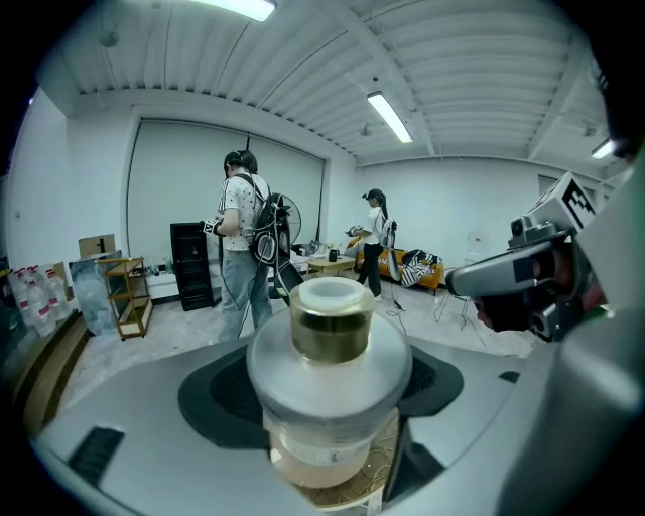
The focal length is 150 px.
1. How far away does the small container near 328,348 sit from the point where this was shot?
Around 0.07 metres.
2. How far away does point 346,252 sit from the point where this was shot?
Around 3.35 metres.
3. How far away does point 450,199 sit from the point where this was shot?
Around 2.42 metres.
4. How far away does point 463,233 sit from the point where this was shot?
Around 2.36 metres.
5. How far away does point 194,251 sit from the point where this was shot?
Around 1.55 metres.
